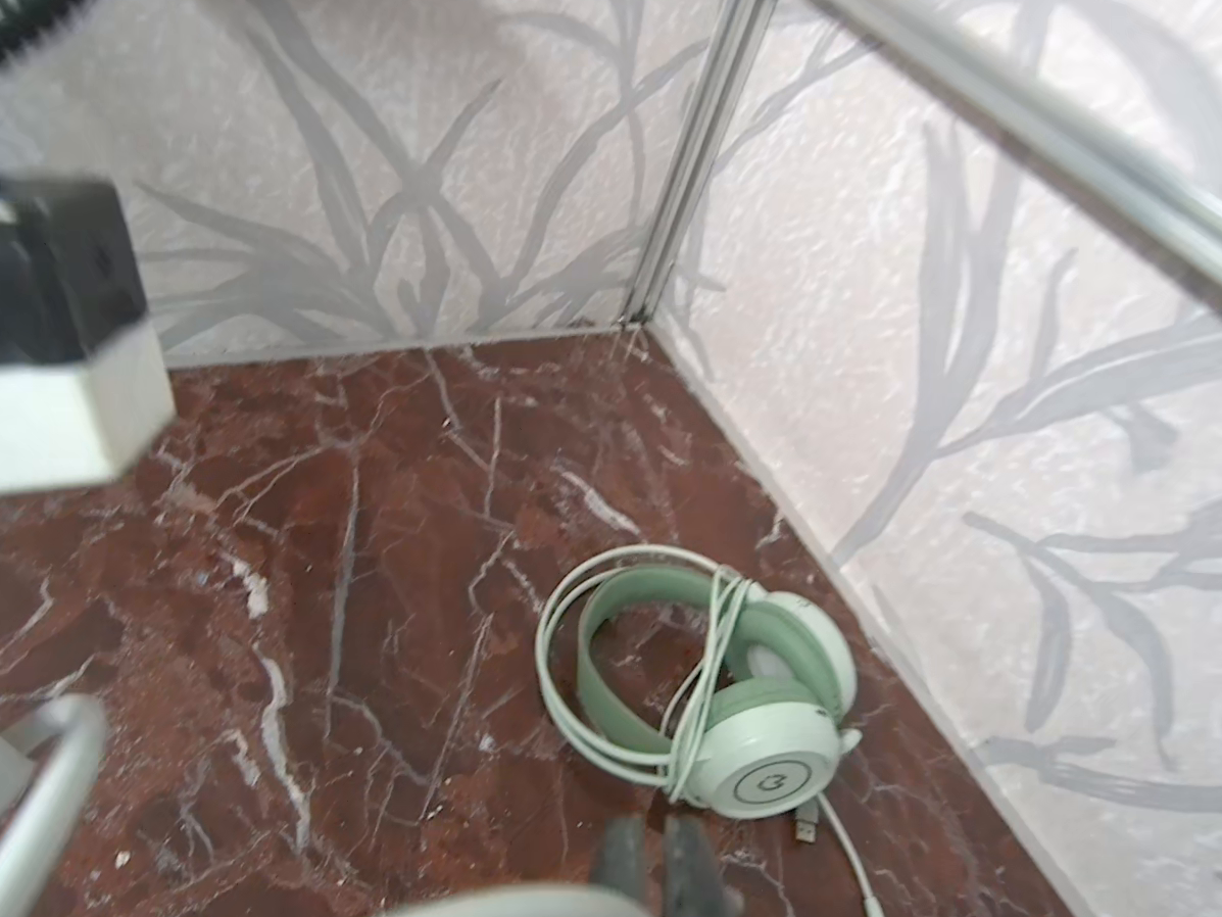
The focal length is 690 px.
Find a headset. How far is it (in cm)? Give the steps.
Position in the image: (754, 745)
Edges: (698, 806), (823, 612)
Apparent size = √((823 − 698)² + (806 − 612)²) = 231 px
Actual size ≈ 14.9 cm
Distance from the camera = focal length × actual size / apparent size = 690 × 14.9 / 231 = 44.5 cm
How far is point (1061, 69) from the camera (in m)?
0.484
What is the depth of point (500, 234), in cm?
73.7
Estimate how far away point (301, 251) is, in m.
0.644
